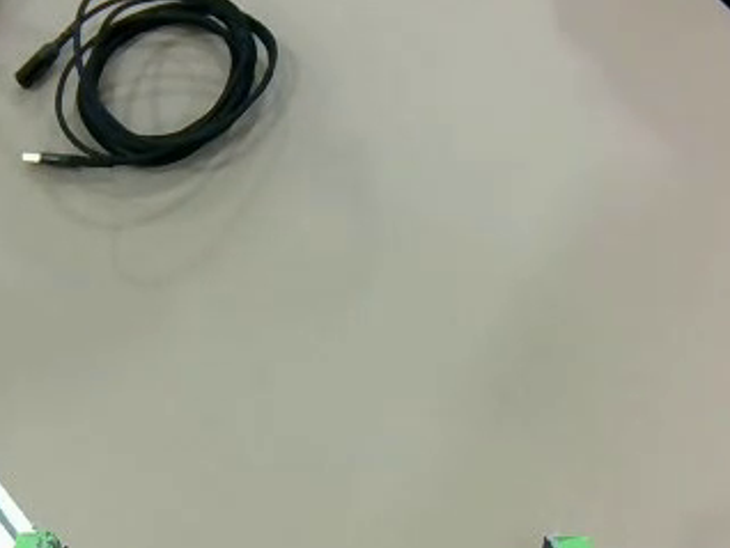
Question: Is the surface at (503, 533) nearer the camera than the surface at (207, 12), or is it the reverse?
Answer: The surface at (503, 533).

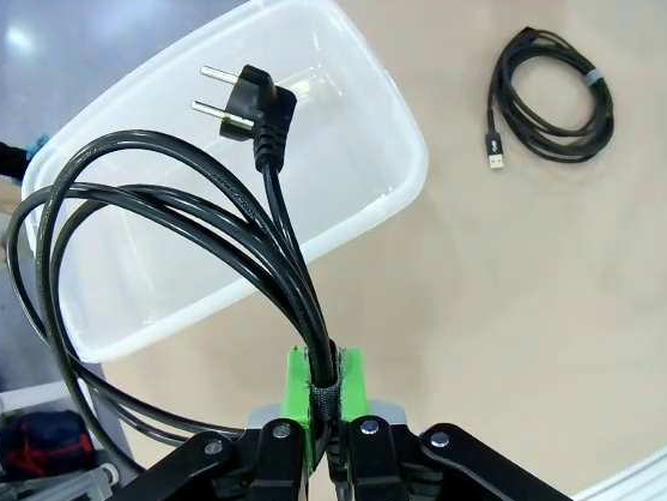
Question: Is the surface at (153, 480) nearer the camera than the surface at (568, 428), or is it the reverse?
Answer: The surface at (153, 480).

